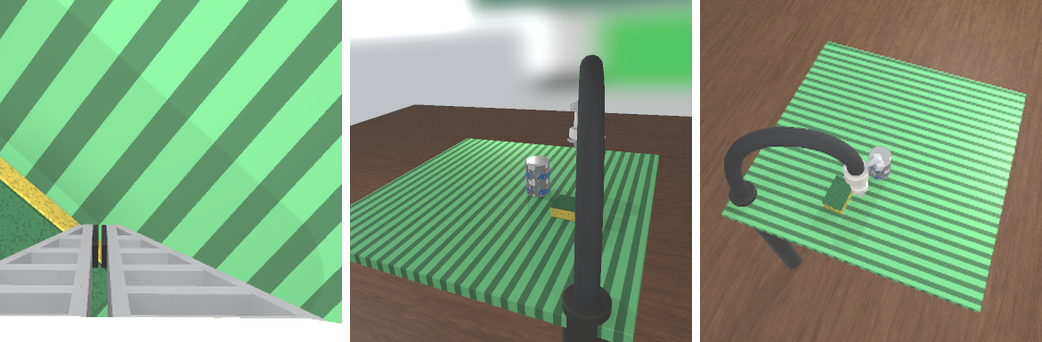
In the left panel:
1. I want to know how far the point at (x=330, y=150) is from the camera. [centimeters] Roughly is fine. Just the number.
28
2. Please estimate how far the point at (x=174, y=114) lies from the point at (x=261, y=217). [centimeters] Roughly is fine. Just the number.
8
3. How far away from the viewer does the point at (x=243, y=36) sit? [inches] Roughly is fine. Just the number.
10
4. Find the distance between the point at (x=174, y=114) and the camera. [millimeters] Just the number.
259
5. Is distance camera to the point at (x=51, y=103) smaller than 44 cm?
yes
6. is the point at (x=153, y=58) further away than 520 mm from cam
no
